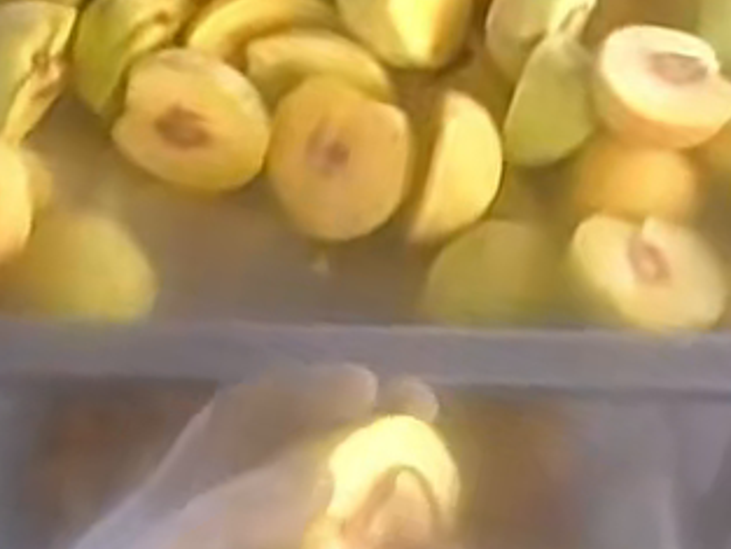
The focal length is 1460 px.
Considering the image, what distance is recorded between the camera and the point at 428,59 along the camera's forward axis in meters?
0.595

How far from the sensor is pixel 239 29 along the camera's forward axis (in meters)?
0.589

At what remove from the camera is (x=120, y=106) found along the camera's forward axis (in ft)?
1.920

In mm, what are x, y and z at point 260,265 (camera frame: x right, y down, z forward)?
(-45, -4, 645)

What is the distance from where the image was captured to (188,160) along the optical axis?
0.592 metres

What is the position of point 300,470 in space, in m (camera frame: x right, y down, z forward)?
(-0.017, 0.053, 0.401)

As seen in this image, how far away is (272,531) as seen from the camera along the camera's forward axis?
39.7 cm

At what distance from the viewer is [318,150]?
57.0 centimetres

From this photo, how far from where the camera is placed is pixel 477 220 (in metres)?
0.578

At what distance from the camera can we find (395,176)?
561mm

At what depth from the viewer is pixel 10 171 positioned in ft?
1.825

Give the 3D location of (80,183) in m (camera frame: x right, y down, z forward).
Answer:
(-0.123, -0.040, 0.656)
